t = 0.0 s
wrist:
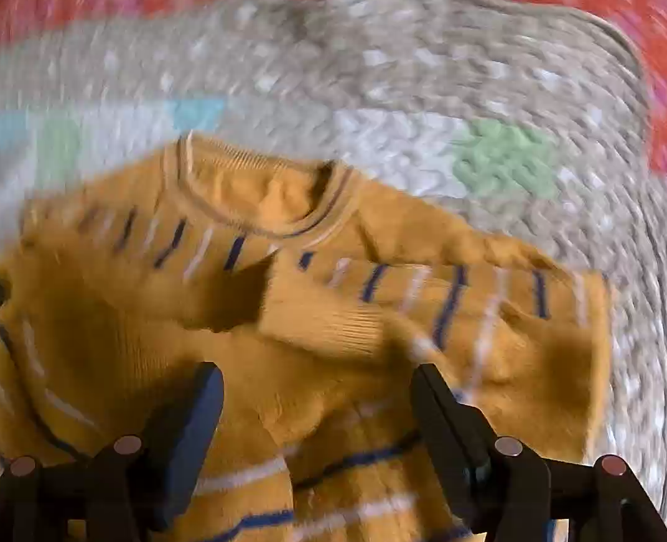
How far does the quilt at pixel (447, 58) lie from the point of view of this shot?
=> approx. 24.8cm
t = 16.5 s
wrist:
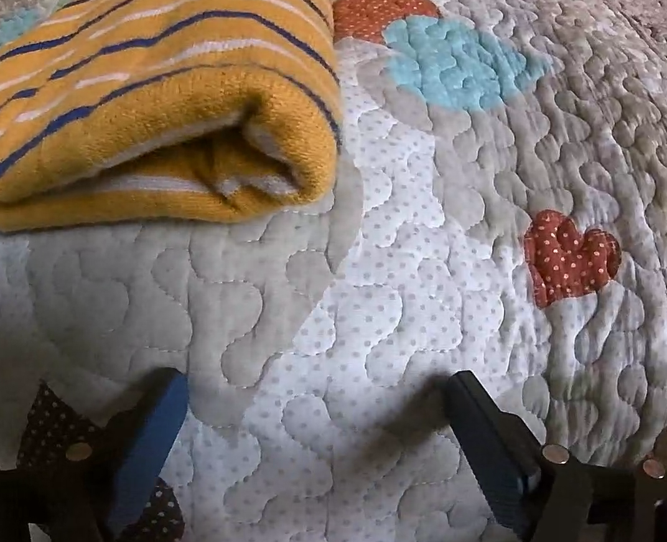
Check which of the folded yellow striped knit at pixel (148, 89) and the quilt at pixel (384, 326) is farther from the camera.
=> the quilt
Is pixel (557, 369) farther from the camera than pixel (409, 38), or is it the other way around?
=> pixel (409, 38)
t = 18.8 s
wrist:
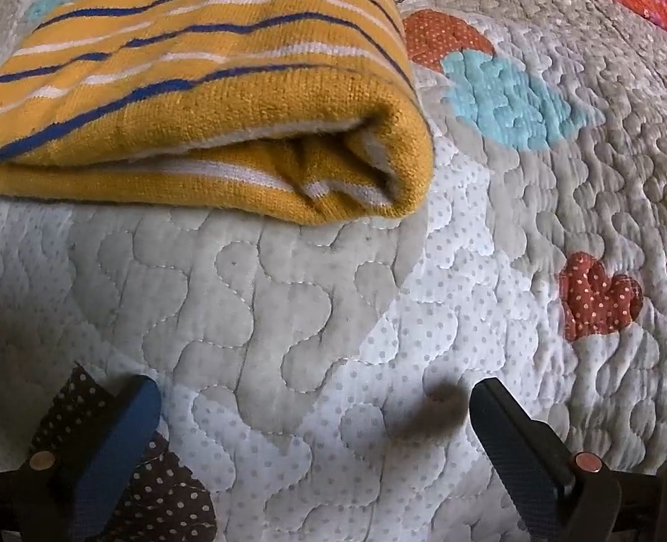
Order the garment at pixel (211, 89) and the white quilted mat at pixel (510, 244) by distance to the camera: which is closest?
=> the garment
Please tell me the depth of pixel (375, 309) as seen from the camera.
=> approx. 11.9cm
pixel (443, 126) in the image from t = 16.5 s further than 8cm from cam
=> yes
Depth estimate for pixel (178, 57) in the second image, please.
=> approx. 8.9cm
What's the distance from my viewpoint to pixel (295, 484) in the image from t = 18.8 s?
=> approx. 10.1cm
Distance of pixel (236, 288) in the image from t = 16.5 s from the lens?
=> approx. 11.5cm
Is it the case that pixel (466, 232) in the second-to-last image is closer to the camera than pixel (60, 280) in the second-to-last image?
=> no
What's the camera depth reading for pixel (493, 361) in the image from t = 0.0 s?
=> approx. 15.1cm
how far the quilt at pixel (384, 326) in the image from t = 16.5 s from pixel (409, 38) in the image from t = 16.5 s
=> approx. 16.7cm
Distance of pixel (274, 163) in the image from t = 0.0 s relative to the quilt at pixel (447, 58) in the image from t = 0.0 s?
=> approx. 15.4cm
